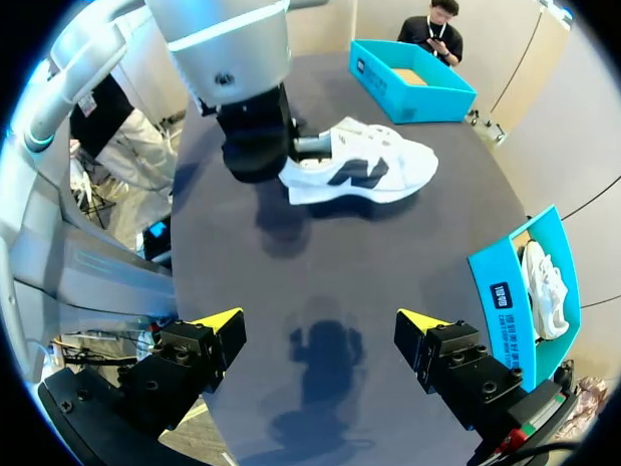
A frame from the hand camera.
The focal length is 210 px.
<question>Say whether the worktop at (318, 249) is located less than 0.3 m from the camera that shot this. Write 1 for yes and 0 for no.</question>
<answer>0</answer>
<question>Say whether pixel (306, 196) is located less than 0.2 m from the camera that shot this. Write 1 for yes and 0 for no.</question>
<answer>0</answer>
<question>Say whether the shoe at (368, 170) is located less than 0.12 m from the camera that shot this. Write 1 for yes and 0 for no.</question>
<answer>0</answer>
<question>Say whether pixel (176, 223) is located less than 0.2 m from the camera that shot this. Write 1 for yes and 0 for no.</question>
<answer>0</answer>
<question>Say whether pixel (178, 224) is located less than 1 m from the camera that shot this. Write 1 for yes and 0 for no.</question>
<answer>1</answer>
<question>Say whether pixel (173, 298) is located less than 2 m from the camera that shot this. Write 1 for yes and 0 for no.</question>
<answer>1</answer>
